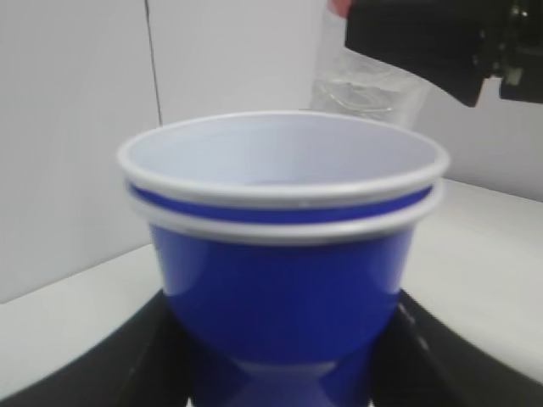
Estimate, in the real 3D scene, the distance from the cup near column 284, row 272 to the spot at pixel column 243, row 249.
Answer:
about 0.3 in
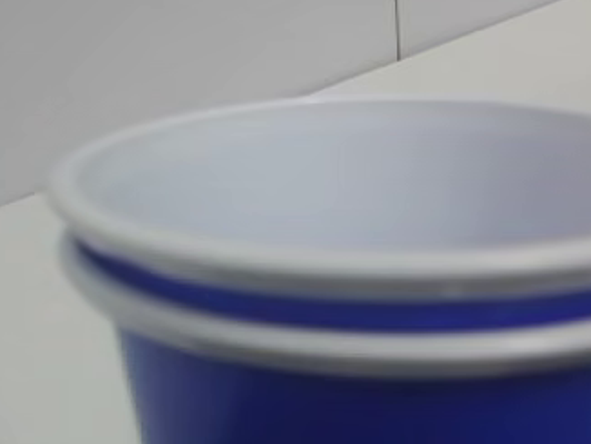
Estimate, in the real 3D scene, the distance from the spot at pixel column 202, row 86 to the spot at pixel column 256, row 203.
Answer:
about 14.9 in
